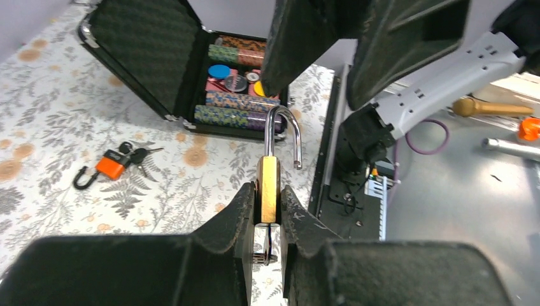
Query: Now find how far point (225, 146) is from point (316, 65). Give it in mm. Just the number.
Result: 351
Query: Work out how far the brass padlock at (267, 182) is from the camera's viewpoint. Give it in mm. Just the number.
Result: 128
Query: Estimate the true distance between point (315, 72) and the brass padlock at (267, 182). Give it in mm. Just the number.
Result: 640
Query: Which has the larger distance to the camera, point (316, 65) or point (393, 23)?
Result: point (316, 65)
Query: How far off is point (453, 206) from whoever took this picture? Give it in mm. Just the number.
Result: 567
